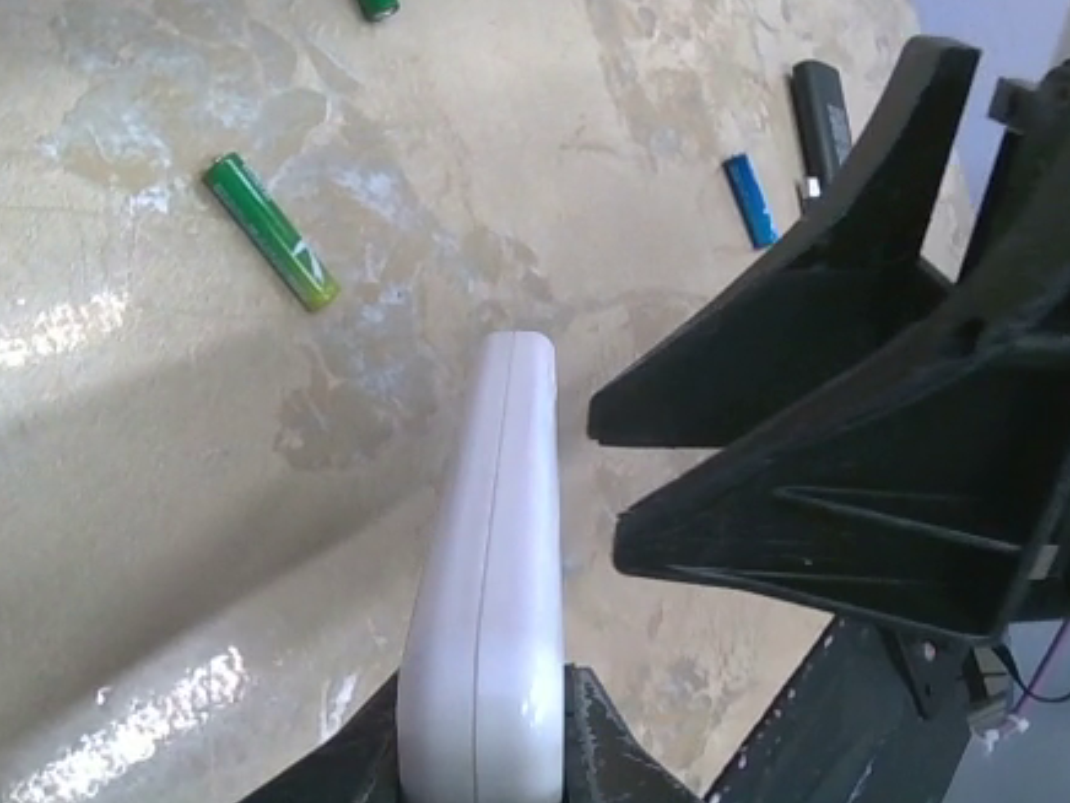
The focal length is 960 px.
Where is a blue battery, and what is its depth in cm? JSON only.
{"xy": [742, 175], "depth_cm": 42.6}
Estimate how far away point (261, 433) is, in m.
0.243
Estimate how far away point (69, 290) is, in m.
0.212
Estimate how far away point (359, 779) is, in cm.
9.6
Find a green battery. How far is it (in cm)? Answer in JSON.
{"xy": [229, 175], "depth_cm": 23.7}
